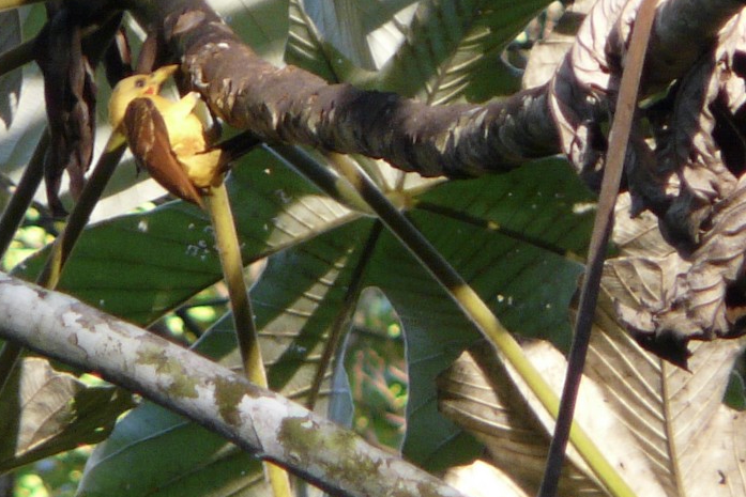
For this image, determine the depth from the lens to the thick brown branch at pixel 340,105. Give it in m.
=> 1.554
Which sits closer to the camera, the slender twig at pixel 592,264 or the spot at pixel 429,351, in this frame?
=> slender twig at pixel 592,264
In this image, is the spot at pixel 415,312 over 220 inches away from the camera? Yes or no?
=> no
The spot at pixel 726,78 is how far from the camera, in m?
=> 1.372
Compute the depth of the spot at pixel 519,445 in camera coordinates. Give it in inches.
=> 75.2
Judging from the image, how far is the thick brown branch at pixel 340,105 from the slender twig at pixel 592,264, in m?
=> 0.265
